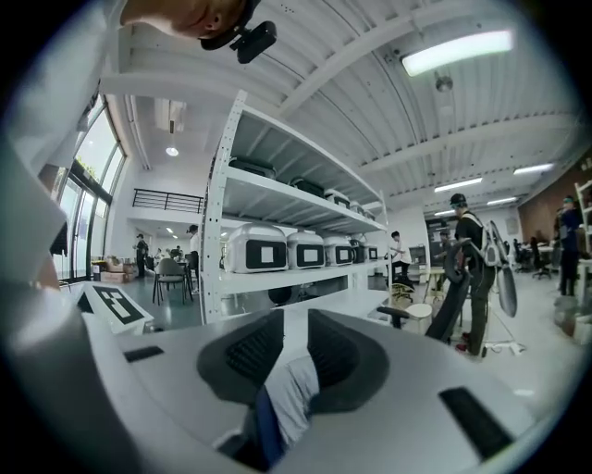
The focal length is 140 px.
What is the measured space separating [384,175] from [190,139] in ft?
19.906

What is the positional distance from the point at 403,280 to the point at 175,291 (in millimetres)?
5522

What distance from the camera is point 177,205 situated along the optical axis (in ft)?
15.127

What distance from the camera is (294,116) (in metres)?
1.512

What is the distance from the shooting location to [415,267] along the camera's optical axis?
366.0cm

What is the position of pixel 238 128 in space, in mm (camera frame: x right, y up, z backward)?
(-350, 651, -671)

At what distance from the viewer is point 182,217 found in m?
4.776

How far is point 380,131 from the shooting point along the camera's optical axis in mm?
1664

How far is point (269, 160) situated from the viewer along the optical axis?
1016mm

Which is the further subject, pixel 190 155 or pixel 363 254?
pixel 190 155

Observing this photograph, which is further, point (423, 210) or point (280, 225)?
point (423, 210)

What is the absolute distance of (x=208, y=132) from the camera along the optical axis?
11.234 feet

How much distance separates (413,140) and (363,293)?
2601 mm

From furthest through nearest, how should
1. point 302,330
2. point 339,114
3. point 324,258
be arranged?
point 339,114 > point 324,258 > point 302,330

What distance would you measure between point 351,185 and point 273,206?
0.963 meters

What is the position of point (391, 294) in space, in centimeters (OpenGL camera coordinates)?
(125.4, -75.8, -157.0)

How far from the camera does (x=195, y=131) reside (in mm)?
3272

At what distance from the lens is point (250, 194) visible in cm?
68.0

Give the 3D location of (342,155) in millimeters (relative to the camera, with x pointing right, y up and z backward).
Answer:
(849, 1518, -2315)

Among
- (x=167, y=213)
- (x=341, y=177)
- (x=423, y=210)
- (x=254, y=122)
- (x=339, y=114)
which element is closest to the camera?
(x=254, y=122)

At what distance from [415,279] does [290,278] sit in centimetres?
499.4

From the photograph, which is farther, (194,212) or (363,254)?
(194,212)

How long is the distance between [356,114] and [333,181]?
117.9 cm
